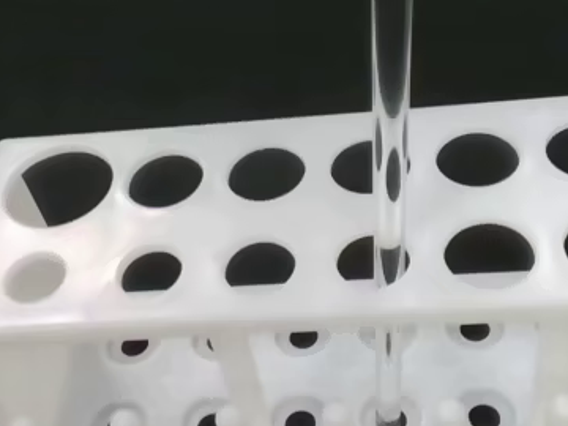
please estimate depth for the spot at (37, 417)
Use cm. Approximately 27.1 cm.
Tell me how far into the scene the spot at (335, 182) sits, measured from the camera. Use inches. 10.3 in, roughly.
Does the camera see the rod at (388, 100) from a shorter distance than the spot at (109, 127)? Yes.
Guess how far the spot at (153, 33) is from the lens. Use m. About 0.449 m.
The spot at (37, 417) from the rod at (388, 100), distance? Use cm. ~13.7 cm
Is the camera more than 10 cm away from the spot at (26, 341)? Yes.
